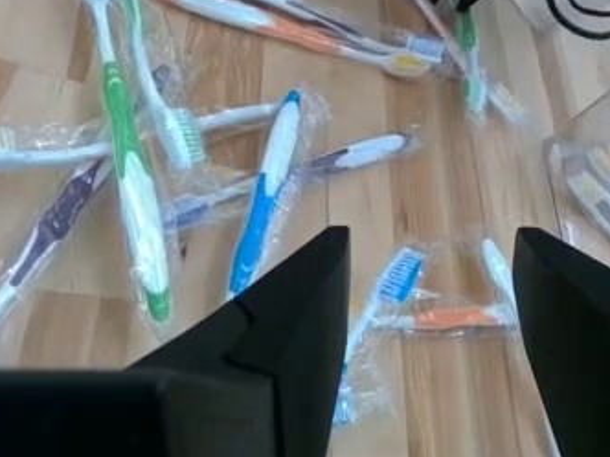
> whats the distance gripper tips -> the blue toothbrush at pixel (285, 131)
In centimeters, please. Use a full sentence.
From the end effector fingertips to the blue toothbrush at pixel (285, 131) it is 20.7 centimeters.
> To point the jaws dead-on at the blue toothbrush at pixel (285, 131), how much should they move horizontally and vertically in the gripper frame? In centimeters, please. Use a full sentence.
To line the gripper up with the blue toothbrush at pixel (285, 131) in its own frame, it should move 5.7 centimeters left and 4.3 centimeters down.
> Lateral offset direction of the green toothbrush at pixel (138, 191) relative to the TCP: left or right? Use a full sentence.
The green toothbrush at pixel (138, 191) lies to the gripper's left.
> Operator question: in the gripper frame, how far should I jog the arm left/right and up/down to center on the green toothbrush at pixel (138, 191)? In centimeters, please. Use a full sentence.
To line the gripper up with the green toothbrush at pixel (138, 191) in its own frame, it should move 10.9 centimeters left and 4.7 centimeters down.
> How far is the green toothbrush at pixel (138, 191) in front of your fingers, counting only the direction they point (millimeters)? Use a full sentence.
Ignoring sideways offset, the green toothbrush at pixel (138, 191) is ahead of the fingertips along the approach axis by 128 millimeters.
